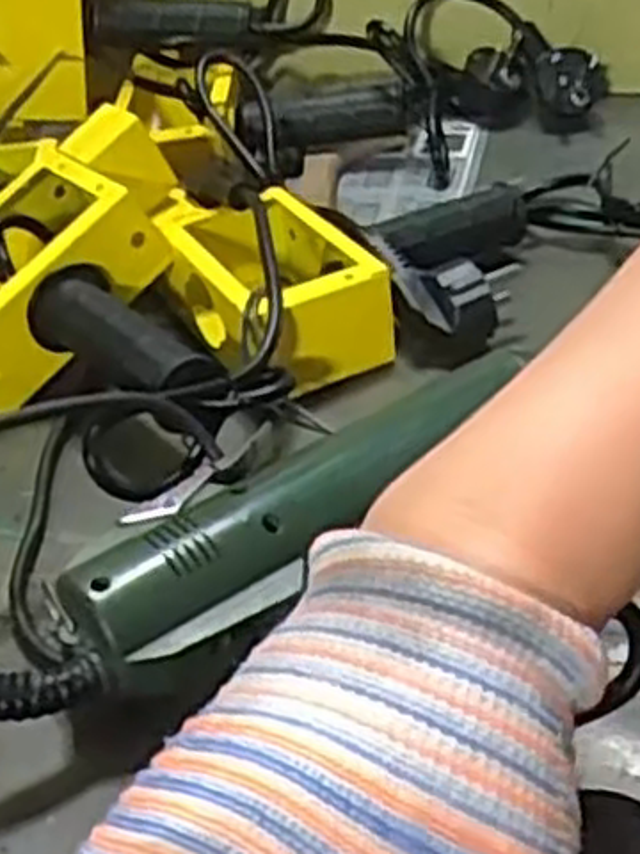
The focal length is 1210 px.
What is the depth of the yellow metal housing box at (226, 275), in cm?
50.8
